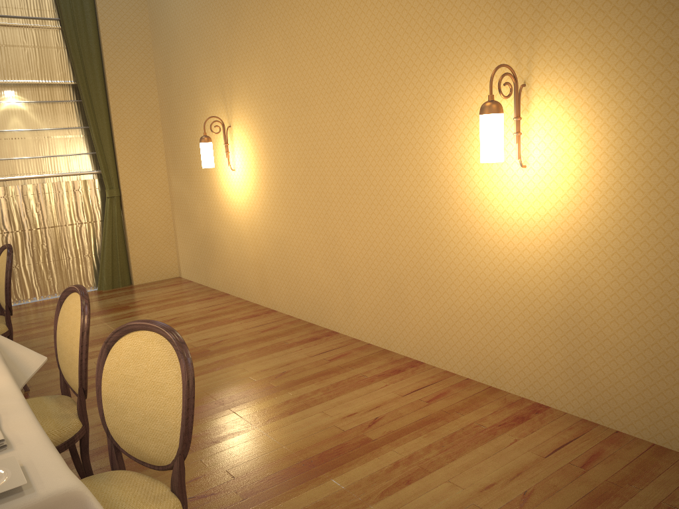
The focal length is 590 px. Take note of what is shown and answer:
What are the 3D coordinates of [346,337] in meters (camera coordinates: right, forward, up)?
(0.05, 4.51, -0.64)

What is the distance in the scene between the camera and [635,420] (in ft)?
9.13

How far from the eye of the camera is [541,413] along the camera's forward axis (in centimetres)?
309

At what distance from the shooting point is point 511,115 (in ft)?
10.0

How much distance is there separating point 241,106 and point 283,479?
11.8ft

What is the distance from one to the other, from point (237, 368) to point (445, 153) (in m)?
1.98

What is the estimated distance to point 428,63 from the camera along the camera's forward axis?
136 inches

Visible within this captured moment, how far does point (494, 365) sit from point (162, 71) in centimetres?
506

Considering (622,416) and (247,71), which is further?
(247,71)

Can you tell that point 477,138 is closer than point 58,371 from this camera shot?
Yes

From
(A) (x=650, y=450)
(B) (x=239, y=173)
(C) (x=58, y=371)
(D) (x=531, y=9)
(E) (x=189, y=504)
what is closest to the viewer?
(E) (x=189, y=504)

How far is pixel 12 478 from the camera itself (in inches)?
51.3

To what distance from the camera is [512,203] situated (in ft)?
10.3

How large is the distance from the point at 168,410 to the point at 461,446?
1.60 metres

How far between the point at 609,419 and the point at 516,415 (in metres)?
0.45

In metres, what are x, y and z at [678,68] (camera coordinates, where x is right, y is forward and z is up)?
(1.38, 2.39, 0.76)

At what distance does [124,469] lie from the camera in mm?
1934

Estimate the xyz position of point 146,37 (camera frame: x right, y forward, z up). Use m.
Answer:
(-2.18, 6.65, 2.46)

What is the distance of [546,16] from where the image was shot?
111 inches

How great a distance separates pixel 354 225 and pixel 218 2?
103 inches

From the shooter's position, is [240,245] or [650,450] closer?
[650,450]

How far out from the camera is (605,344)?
112 inches

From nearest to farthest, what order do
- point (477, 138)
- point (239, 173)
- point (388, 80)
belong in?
point (477, 138)
point (388, 80)
point (239, 173)
